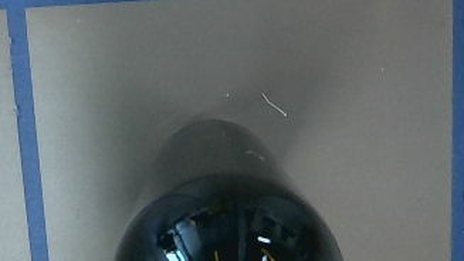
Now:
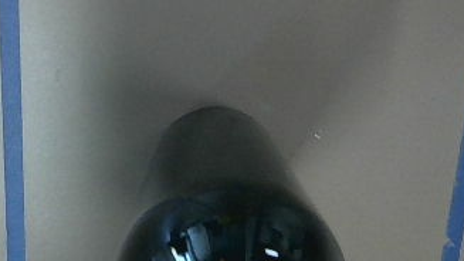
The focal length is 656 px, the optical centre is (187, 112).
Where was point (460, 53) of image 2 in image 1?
[437, 156]
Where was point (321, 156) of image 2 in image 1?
out of view
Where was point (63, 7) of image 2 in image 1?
[78, 154]
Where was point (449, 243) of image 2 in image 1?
out of view
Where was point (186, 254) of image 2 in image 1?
moved
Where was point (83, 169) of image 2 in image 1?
out of view
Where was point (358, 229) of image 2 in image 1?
out of view
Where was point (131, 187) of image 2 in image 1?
out of view
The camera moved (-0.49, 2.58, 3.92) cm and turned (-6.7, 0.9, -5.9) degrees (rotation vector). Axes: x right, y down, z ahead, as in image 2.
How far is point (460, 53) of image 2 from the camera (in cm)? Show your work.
Match in image 1: (437, 156)
Lens distortion: small
Without the rotation = (437, 156) rotated by (6.7, -0.9, 5.9) degrees = (423, 104)
Shift in y = 104 - 53 = 51 px
Pixels from centre = 104 - 112 = -8 px
Depth = (focal length * move down - pixels from centre * move ahead) / shift = (656 * 2.58 - (-8) * 3.92) / 51 = (1692.48 - (-31.36)) / 51 = 1723.84 / 51 = 33.8 cm
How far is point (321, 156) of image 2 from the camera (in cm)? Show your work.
Match in image 1: out of view, so can't triangulate
Depth by eye ~ 34.8 cm
